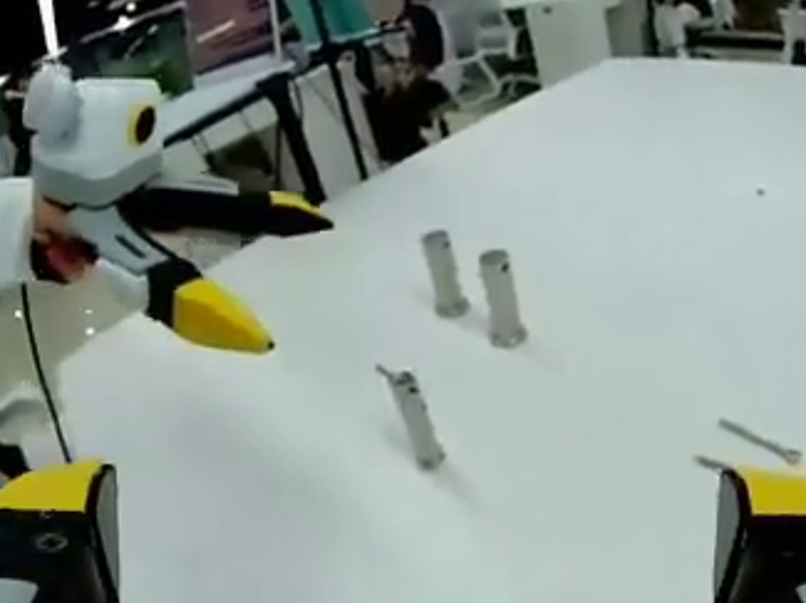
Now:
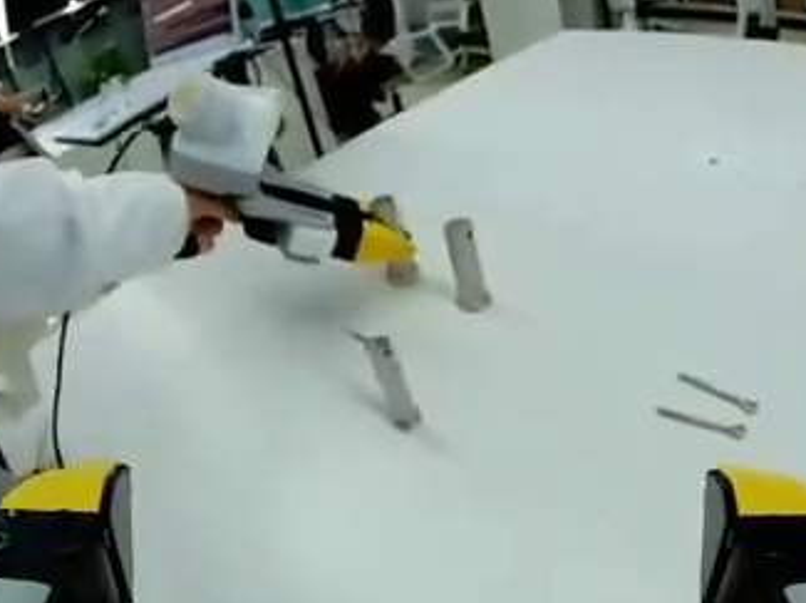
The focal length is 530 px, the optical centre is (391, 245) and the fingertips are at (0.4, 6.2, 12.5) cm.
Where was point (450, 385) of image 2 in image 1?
[478, 424]
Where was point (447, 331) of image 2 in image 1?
[478, 367]
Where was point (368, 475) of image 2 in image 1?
[387, 514]
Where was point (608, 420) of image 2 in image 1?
[641, 465]
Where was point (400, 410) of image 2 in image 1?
[424, 449]
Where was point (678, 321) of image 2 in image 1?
[718, 361]
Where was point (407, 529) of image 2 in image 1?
[423, 573]
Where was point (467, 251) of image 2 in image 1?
[502, 285]
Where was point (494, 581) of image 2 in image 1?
out of view
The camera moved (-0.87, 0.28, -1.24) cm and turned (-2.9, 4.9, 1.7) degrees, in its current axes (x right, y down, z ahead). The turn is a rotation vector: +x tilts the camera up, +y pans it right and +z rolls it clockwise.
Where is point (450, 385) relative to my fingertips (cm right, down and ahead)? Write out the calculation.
In image 1: (478, 424)
Lens distortion: too large to triangulate
Depth ≈ 31.2 cm
Right of the camera ≈ 3.6 cm
Down from the camera ≈ 8.5 cm
Offset = (right, down, depth) - fingertips = (3.6, 8.5, 31.2) - (0.4, 6.2, 12.5) = (3.2, 2.3, 18.7) cm
Is that point where the fingertips would close? no
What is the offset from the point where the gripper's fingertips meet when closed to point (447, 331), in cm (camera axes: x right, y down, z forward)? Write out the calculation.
In image 1: (478, 367)
Lens distortion: too large to triangulate
Depth ≈ 35.6 cm
Right of the camera = (x - centre x) · depth / focal length = (447 - 391) · 35.6 / 530 = 3.8 cm
Down from the camera = (y - centre y) · depth / focal length = (331 - 245) · 35.6 / 530 = 5.8 cm
Offset = (right, down, depth) - fingertips = (3.8, 5.8, 35.6) - (0.4, 6.2, 12.5) = (3.4, -0.4, 23.1) cm
Is that point where the fingertips would close? no
